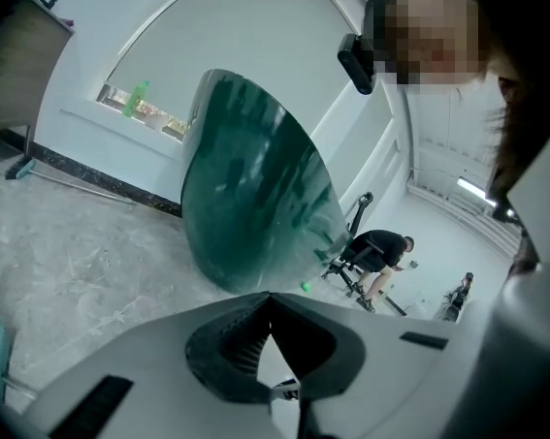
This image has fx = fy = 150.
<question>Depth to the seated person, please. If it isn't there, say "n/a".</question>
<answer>1.40 metres</answer>
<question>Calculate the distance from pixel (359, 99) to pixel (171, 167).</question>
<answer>1.81 metres</answer>
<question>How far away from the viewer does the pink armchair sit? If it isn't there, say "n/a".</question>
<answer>n/a</answer>
